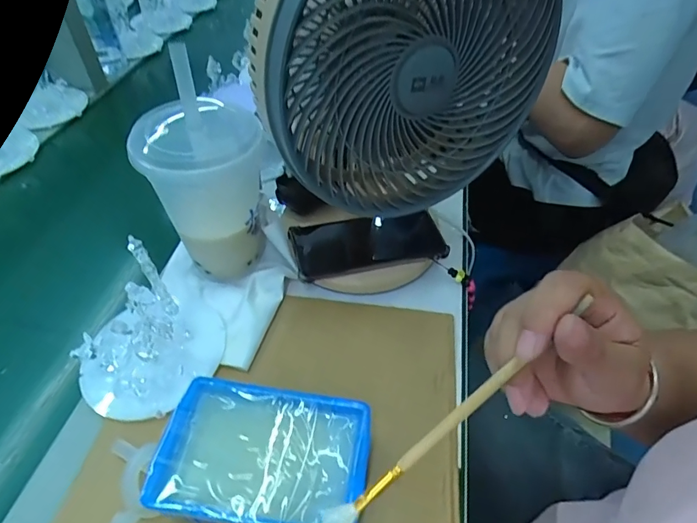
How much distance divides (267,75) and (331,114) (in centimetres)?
5.0

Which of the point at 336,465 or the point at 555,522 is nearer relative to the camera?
the point at 336,465

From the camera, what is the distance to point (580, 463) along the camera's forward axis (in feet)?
1.467

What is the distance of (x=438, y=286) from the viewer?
479 mm

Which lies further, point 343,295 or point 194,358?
point 343,295

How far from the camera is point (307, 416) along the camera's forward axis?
33.0cm

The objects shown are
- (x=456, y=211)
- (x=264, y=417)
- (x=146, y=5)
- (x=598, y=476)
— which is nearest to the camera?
(x=264, y=417)

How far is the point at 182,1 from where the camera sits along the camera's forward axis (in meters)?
1.077

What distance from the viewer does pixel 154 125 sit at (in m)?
0.384

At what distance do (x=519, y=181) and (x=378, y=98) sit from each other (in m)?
0.537

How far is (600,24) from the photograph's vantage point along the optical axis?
50.6cm

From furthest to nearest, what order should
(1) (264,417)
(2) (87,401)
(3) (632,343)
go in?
(2) (87,401), (1) (264,417), (3) (632,343)

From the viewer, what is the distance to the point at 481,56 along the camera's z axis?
0.324 metres

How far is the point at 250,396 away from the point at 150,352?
0.395ft

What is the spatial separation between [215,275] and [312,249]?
230 mm

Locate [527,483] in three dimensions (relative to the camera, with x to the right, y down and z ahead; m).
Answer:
(0.178, 0.222, 0.442)

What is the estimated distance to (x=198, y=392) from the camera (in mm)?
342

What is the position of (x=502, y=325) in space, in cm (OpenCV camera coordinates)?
(8.1, 3.3, 23.2)

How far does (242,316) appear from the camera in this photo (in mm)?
436

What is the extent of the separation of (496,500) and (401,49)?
416 mm

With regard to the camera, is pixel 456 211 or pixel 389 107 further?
pixel 456 211

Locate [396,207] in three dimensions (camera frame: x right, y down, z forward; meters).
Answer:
(0.041, -0.046, 0.374)

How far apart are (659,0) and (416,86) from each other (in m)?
0.429
